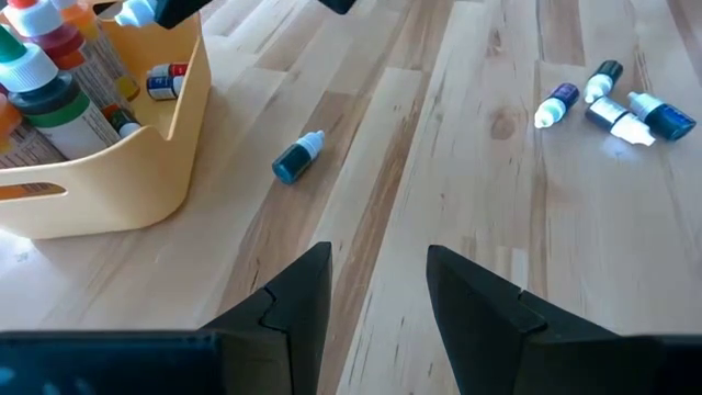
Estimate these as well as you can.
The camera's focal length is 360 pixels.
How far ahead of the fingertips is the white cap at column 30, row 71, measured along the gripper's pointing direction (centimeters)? I'd say 10.9 centimeters.
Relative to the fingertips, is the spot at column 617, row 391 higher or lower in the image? In the image, the spot at column 617, row 391 appears lower than the fingertips.
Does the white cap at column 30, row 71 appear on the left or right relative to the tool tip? Left, that's it.
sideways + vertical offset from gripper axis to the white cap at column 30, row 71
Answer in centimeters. Shift 18.8 centimeters to the left and 5.6 centimeters up.
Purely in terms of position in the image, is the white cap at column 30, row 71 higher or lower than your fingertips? In the image, the white cap at column 30, row 71 appears higher than the fingertips.
